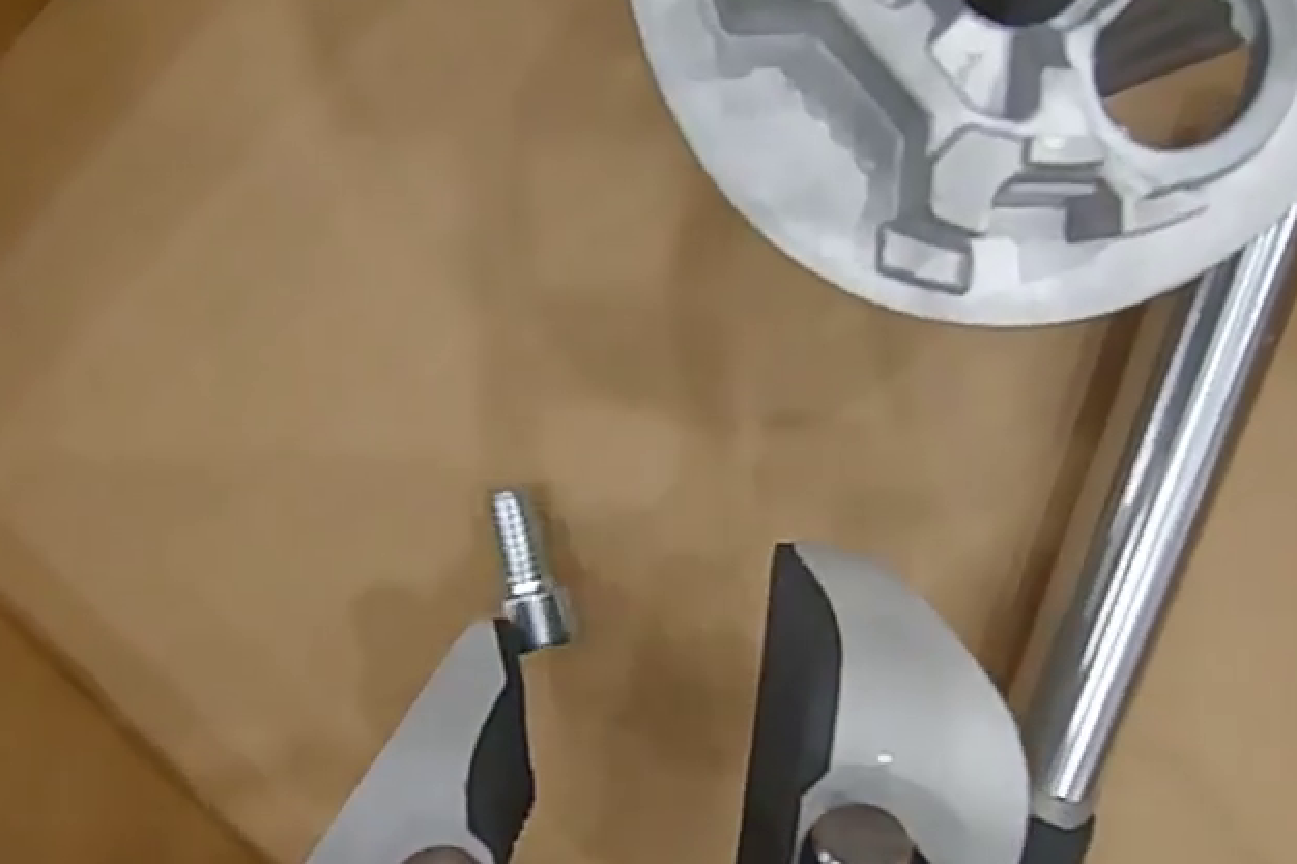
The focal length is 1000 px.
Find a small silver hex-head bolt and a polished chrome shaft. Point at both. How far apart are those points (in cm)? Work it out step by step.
Small silver hex-head bolt: pixel (525, 568), depth ≈ 14.0 cm
Polished chrome shaft: pixel (1175, 463), depth ≈ 12.7 cm
Gap in the image plane ≈ 8.7 cm
Depth gap = 14.0 − 12.7 = 1.3 cm
Distance = √(gap in the image plane² + depth gap²) = √(8.7² + 1.3²) = 8.8 cm
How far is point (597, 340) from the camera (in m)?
0.138
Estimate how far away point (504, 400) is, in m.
0.141
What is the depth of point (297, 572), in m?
0.151
